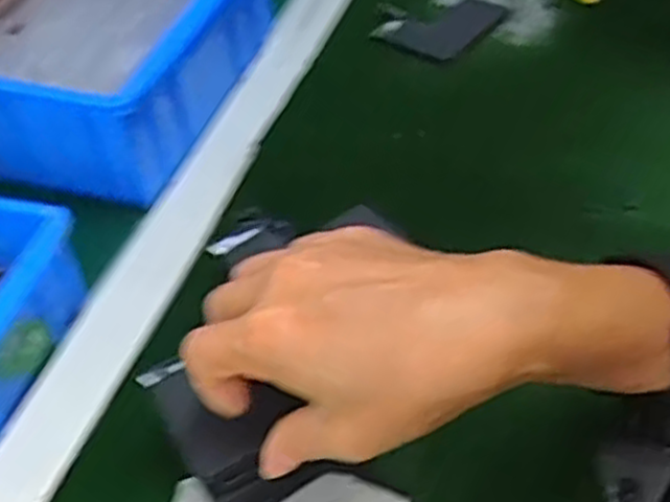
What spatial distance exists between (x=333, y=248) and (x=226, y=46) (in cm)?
28.9

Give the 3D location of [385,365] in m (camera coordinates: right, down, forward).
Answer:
(0.017, 0.038, 0.274)

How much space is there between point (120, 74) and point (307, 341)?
250 mm

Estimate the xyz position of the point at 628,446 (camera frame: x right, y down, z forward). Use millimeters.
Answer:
(103, 68, 293)

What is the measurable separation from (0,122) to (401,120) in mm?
236

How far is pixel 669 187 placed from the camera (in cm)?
49.5

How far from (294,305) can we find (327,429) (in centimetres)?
4.7

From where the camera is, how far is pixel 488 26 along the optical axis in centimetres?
61.2

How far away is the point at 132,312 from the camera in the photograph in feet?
1.429

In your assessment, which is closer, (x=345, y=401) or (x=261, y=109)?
(x=345, y=401)

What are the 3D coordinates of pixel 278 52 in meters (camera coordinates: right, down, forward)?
(-0.040, -0.142, 0.601)

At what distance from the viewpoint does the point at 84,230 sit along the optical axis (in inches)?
19.04

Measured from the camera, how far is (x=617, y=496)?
29.0cm

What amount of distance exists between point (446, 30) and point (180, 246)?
27.3 cm

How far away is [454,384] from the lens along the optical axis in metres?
0.274

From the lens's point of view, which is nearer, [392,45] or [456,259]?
[456,259]

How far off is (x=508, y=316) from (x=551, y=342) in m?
0.017

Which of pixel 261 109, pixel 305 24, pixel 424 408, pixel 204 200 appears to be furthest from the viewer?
pixel 305 24

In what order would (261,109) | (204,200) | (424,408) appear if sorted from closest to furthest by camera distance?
(424,408)
(204,200)
(261,109)

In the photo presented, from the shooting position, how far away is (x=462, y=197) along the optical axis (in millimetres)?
484

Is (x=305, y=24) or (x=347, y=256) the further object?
(x=305, y=24)

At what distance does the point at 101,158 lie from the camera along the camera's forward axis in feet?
1.535

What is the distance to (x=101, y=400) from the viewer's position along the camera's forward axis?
39.8 cm
